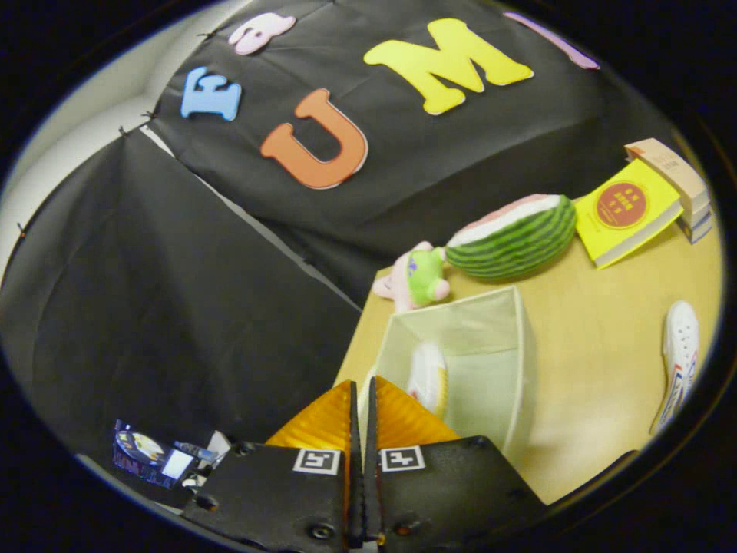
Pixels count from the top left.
How far into the scene is pixel (540,283), counting from the camera? In meters, please. Leave out the unit.
Answer:
0.403
How far into the scene is pixel (266,267), counting from the camera? In meters, please. Leave out the unit.
Answer:
0.892
How far into the scene is pixel (394,216), counting from the camera? In meters, please. Leave out the unit.
Answer:
0.737
How far into the scene is pixel (436,133), counting from the camera? In meters, please. Leave out the unit.
Answer:
0.513
How far into the scene is pixel (400,173), counting from the camera? In meters, please. Leave out the unit.
Answer:
0.627
How far into the scene is pixel (348,306), counting from the camera? In meters, please. Leave out the unit.
Answer:
1.131
